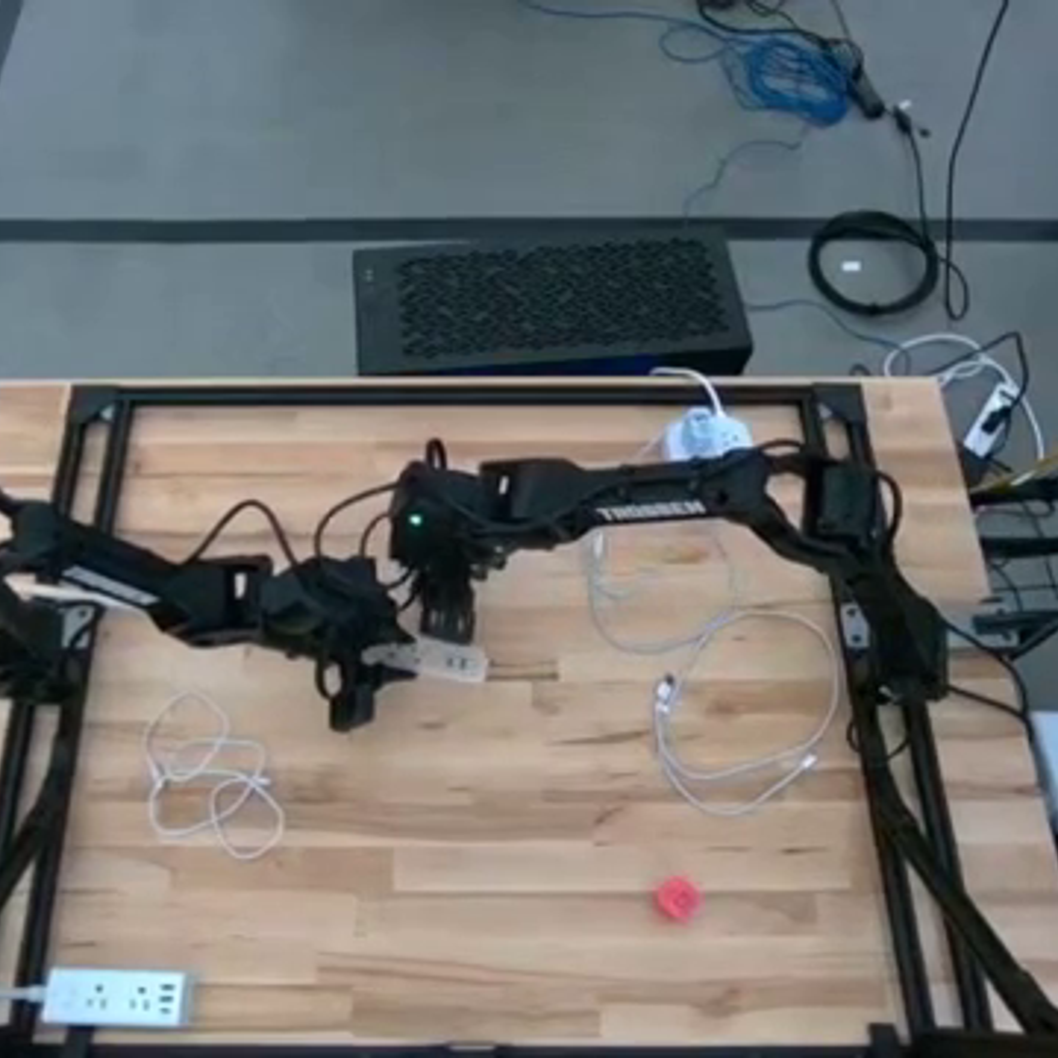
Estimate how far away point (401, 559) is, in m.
0.915
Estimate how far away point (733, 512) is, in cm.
73.3
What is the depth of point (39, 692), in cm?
94.9
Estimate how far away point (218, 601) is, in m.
0.853
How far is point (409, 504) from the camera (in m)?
0.850
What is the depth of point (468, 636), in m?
0.946
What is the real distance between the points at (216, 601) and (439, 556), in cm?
22.3
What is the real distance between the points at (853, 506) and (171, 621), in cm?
58.1
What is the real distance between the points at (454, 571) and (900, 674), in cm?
44.6
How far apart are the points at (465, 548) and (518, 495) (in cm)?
11.6
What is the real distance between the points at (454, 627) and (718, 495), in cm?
32.1
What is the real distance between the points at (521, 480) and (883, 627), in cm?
36.9
